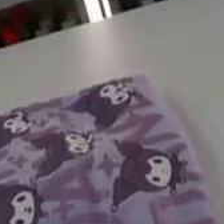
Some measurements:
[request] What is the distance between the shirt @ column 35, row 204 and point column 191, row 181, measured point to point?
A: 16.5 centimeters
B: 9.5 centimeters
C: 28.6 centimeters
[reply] B
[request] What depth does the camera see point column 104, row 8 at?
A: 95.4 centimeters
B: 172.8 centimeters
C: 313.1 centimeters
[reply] A
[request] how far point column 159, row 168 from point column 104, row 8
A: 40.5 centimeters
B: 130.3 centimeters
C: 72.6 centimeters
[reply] C
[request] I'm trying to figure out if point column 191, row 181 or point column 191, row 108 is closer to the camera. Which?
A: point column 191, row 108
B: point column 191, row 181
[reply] B
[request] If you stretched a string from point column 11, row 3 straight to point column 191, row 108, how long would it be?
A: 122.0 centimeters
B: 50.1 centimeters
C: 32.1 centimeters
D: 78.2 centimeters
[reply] D
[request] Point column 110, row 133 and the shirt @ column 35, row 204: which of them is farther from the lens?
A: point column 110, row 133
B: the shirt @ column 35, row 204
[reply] A
